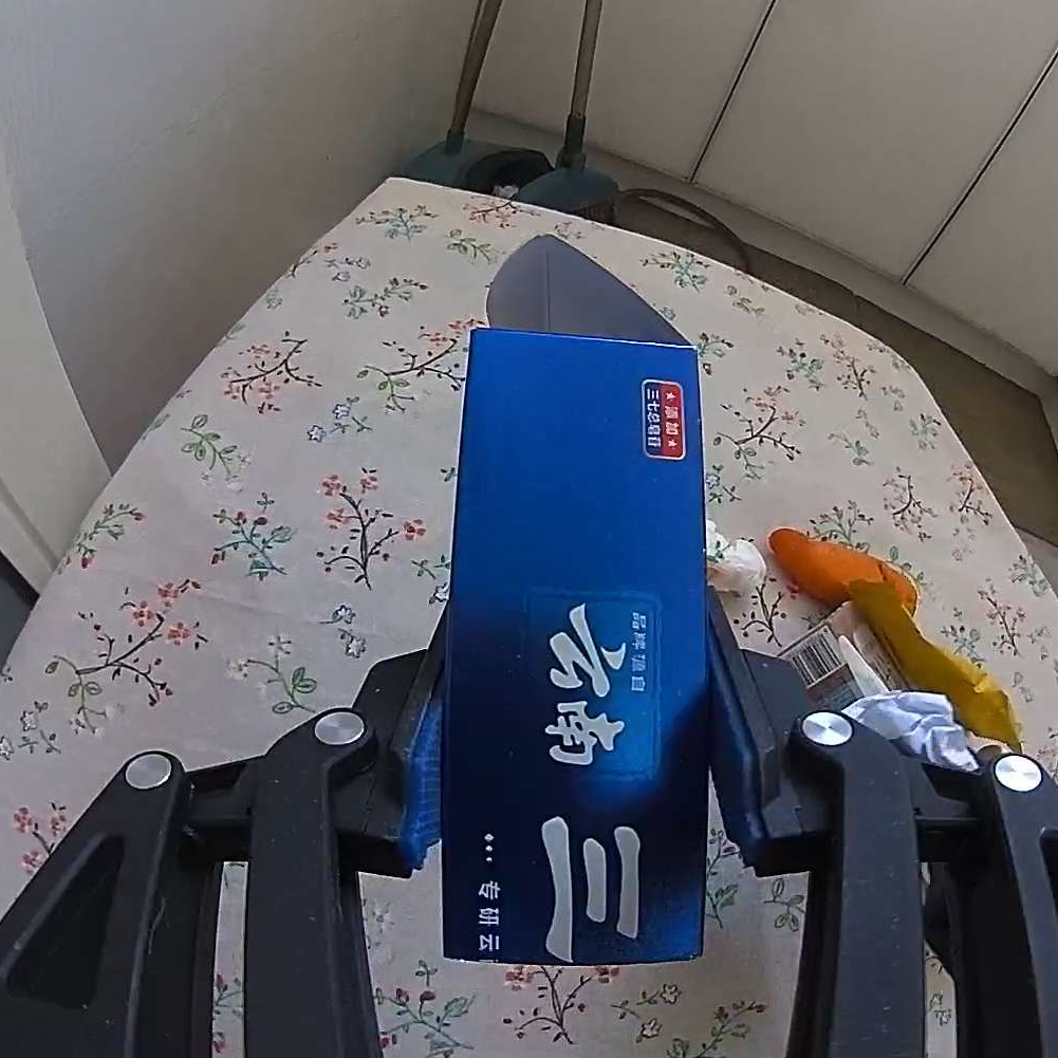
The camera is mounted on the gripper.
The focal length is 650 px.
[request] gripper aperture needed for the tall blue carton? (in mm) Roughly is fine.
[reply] I'd estimate 38 millimeters.
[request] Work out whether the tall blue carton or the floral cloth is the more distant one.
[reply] I'd go with the floral cloth.
